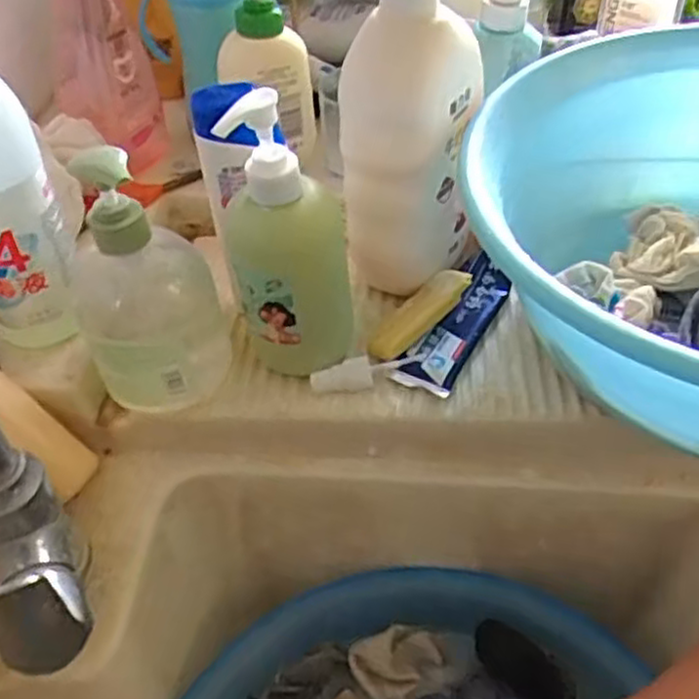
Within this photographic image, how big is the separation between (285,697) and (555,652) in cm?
18.4

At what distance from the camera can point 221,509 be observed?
51.1 cm

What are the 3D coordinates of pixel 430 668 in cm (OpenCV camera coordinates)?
(5.7, 22.2, 53.5)

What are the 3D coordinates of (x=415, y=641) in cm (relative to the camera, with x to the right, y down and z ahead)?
(4.7, 20.8, 54.5)

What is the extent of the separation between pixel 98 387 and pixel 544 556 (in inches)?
12.92

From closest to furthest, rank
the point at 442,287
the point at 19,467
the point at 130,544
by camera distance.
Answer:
1. the point at 19,467
2. the point at 130,544
3. the point at 442,287

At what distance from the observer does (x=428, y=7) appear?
0.420 m

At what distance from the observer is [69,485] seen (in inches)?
18.25

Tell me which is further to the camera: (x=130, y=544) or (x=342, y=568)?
(x=342, y=568)

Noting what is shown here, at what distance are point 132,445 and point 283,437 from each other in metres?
0.100

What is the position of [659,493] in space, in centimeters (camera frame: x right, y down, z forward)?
(20.1, 9.3, 48.4)

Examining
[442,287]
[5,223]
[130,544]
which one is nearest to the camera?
[5,223]

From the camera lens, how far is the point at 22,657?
357mm

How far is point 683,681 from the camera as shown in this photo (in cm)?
33.1

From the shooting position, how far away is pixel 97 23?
55.6 centimetres

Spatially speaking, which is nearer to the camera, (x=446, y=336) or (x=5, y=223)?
(x=5, y=223)

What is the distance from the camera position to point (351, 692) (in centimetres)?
52.3

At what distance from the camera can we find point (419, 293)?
1.744ft

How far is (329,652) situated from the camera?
522 mm

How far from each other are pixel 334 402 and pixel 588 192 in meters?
0.263

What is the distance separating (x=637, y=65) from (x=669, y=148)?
7.5cm

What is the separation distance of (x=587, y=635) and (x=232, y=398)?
0.288 m

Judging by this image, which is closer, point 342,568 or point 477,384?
point 477,384
